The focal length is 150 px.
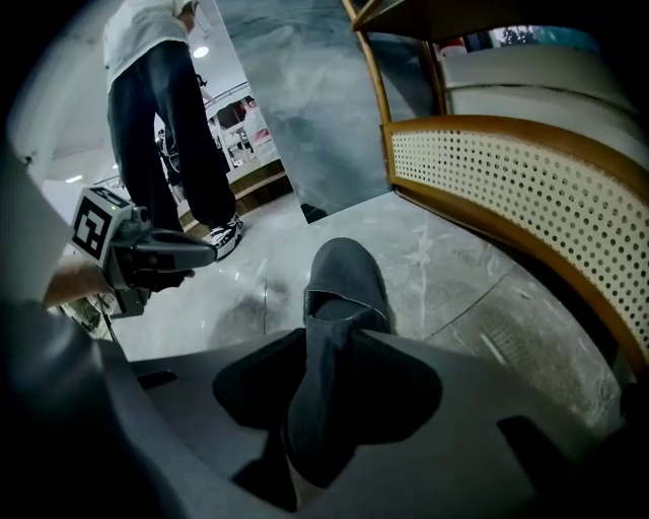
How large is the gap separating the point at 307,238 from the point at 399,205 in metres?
0.248

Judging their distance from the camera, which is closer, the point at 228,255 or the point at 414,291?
the point at 414,291

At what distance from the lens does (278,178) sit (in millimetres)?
771

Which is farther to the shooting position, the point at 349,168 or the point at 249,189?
the point at 249,189

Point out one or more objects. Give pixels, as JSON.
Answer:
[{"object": "heel fabric", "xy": [322, 364]}]

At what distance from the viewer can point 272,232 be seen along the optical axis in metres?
0.472

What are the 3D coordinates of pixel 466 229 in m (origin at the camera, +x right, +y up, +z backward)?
(0.267, 0.047, -0.229)

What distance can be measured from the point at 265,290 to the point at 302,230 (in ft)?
0.649

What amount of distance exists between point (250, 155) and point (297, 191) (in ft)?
8.516

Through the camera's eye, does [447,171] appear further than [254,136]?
No

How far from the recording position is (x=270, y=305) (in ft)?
0.818

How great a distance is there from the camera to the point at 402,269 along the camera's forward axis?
0.728ft

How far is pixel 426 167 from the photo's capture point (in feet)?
0.792

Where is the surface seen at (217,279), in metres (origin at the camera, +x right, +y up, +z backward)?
(-0.307, -0.070, -0.373)

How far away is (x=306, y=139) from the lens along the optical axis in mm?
306

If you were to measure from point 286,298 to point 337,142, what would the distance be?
1.211ft

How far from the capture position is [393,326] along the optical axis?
165 millimetres

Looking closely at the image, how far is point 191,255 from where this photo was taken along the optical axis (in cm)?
15.0
